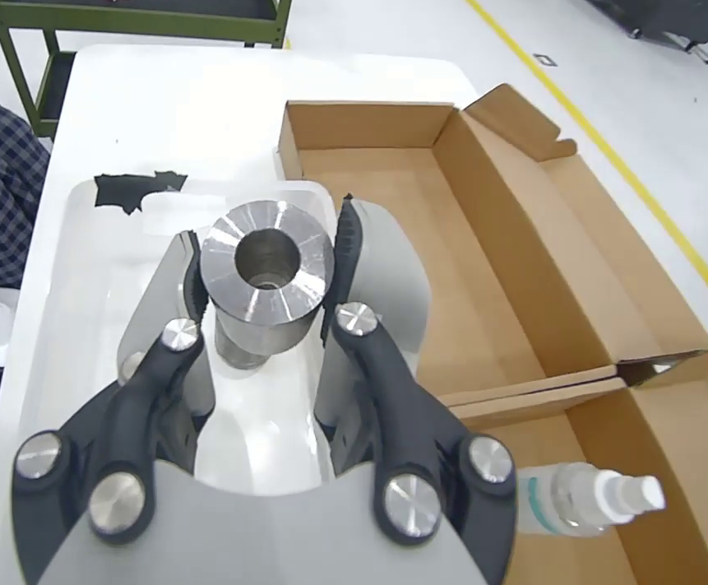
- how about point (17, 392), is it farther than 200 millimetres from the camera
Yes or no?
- yes
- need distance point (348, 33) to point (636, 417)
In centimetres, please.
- 200.1 centimetres
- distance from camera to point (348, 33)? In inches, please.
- 70.1 inches
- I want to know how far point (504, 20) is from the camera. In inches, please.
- 92.7 inches
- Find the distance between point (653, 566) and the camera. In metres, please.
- 0.326 metres
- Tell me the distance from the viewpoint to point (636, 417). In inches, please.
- 13.0 inches
